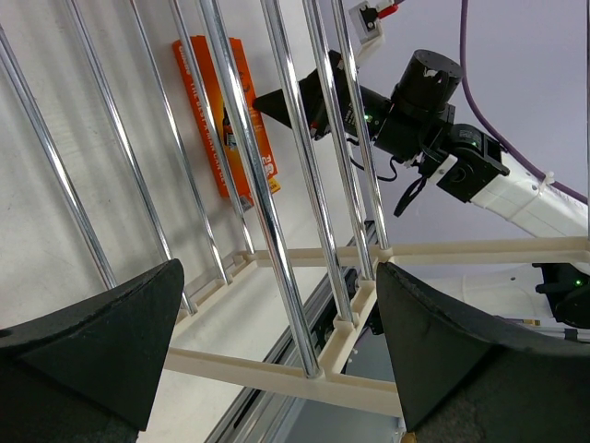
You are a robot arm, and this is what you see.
What advance is still needed to bring the fingertips level with the orange box at pixel (195,106)? [cm]
=> 27.3 centimeters
Quick one: is the orange box at pixel (195,106) leftward of the tool tip? (yes/no)
=> yes
